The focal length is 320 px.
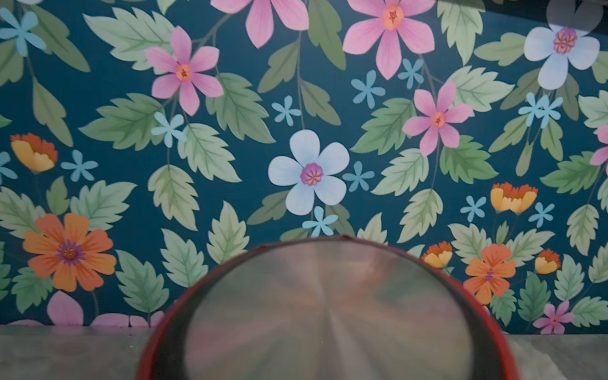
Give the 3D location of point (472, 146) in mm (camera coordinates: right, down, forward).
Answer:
(191, -46, 346)

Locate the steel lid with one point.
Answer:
(326, 349)

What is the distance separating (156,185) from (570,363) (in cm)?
53.6

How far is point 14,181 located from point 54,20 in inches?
5.97

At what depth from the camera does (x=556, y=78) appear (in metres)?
0.322

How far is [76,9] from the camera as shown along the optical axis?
29.1cm

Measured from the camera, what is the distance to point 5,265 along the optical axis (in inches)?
14.59

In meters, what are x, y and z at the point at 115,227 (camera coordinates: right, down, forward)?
(-0.197, 0.036, 0.362)

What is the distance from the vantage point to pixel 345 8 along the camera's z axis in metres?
0.294

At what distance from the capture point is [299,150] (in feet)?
1.122

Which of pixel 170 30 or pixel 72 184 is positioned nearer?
pixel 170 30

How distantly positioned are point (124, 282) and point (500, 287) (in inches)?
18.15

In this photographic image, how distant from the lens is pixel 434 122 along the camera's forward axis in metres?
0.336

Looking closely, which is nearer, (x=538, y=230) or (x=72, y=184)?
(x=72, y=184)

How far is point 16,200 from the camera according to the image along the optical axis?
348 mm

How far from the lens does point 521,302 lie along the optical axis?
0.421m

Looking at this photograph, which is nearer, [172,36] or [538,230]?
[172,36]

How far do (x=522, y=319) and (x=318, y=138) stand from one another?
1.238ft
